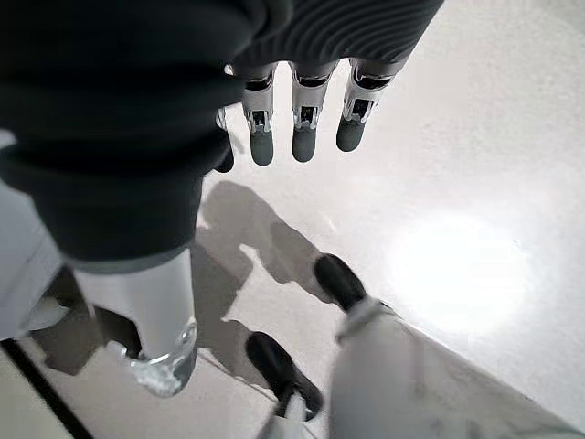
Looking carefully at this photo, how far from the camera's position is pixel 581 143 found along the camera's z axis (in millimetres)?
539

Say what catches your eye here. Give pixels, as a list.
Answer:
- pale glossy floor (475, 155)

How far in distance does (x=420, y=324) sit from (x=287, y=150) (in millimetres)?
479

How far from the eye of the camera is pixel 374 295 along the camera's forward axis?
0.619 m

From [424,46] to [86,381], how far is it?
1197 millimetres

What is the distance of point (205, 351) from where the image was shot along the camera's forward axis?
0.712m

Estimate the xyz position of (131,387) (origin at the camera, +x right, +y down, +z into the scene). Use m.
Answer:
(-0.428, 0.447, 0.767)

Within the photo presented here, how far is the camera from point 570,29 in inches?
21.23

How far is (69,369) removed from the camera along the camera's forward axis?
794 millimetres

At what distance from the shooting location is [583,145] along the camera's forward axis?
53.9 centimetres

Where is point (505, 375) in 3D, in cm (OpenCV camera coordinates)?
(43.6, 30.8, 56.9)

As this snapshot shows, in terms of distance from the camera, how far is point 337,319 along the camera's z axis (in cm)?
64.5

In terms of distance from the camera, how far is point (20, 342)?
78.5cm

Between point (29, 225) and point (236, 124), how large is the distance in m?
0.435
